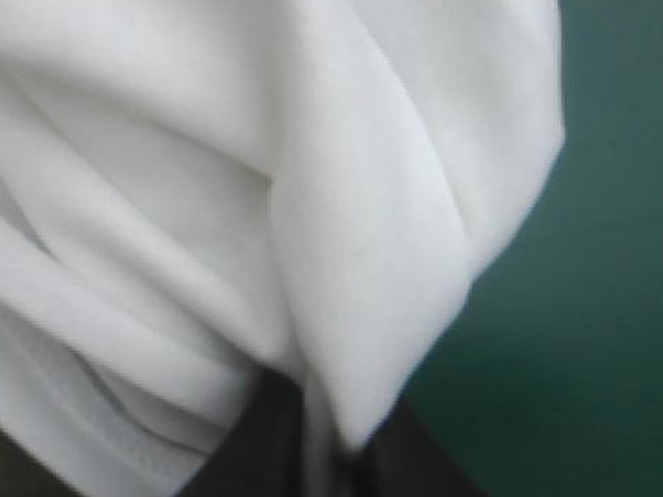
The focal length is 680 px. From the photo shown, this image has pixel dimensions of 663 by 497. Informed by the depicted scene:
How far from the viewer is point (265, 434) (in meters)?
0.091

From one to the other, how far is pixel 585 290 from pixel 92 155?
8.8cm

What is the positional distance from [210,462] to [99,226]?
42 mm

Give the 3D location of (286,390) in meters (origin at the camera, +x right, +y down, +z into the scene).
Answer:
(-0.007, 0.022, 0.105)

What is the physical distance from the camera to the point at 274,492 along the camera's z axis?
79 mm

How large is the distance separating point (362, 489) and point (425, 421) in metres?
0.032

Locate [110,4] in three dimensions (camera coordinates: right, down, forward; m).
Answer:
(-0.033, -0.037, 0.101)

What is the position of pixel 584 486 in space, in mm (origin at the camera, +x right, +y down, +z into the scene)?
(47, 45, 129)

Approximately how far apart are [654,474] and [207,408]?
0.085 metres

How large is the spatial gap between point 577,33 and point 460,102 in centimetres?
2.5

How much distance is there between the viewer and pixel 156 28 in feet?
0.336

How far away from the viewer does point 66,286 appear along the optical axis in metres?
0.108

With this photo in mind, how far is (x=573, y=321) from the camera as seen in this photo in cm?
12.4

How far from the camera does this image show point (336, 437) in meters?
0.102

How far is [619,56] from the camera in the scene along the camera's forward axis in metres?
0.116

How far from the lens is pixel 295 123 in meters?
0.101

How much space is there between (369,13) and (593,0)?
0.127 feet

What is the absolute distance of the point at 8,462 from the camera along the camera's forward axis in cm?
12.2
